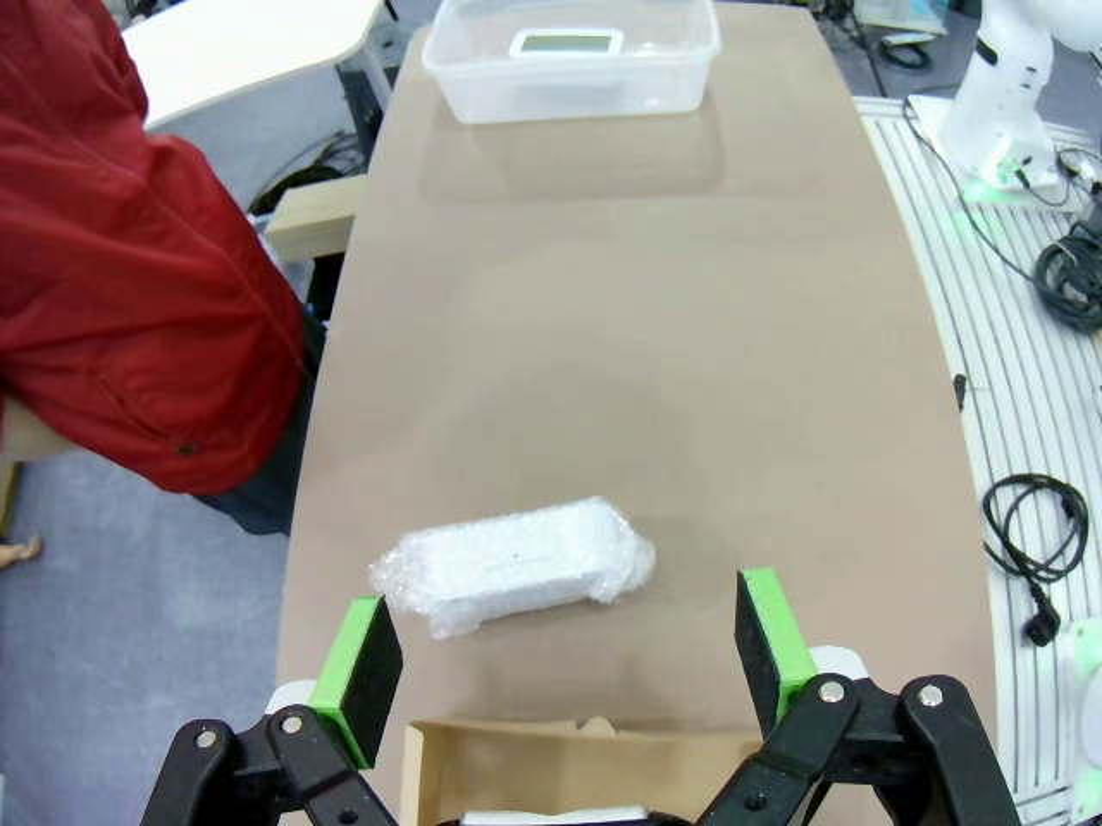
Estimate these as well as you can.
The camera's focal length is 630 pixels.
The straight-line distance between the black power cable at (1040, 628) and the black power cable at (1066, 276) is 486 millimeters.
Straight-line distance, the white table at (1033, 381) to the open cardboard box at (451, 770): 772 millimeters.
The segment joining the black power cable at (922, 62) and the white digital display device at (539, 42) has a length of 2194 millimeters.
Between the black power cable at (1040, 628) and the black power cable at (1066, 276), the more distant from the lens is the black power cable at (1066, 276).
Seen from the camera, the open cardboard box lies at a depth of 419 millimeters.
